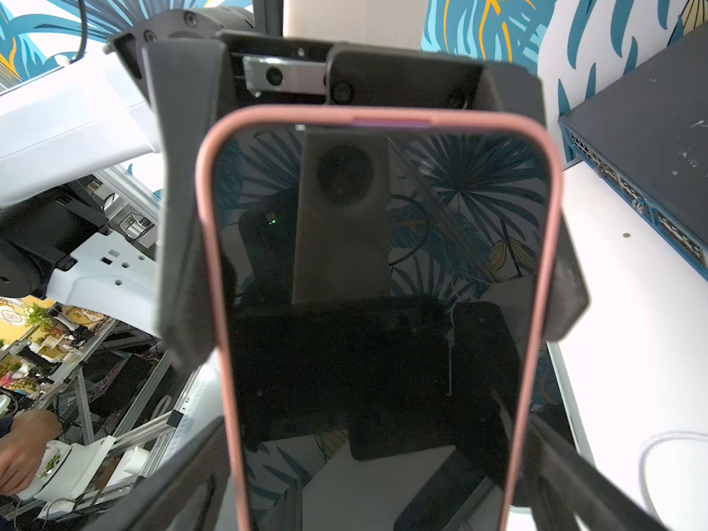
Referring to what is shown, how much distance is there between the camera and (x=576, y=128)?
0.404 meters

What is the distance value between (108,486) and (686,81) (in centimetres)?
118.4

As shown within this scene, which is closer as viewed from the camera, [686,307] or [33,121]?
[33,121]

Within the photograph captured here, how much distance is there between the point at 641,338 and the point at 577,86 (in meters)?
0.376

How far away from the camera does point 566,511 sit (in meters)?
0.074

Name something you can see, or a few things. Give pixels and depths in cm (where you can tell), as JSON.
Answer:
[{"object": "dark network box", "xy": [691, 137], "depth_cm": 27.9}, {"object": "dark glass screen", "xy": [379, 322]}]

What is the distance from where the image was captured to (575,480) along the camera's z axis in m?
0.067

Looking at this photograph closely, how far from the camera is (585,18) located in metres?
0.382

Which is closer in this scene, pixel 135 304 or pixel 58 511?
pixel 135 304

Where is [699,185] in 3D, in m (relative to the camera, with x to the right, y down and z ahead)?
(0.315, -0.068, 0.249)

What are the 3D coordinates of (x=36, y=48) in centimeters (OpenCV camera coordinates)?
(-49.5, -31.7, 49.5)

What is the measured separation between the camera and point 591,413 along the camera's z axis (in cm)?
24.3

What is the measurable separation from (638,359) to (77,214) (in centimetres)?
51.6

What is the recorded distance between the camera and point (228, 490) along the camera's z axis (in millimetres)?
337

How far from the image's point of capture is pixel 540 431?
82mm

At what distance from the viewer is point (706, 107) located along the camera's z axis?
11.24 inches

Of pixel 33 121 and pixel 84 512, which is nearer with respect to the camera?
pixel 33 121

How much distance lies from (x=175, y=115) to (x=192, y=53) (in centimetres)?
2.1
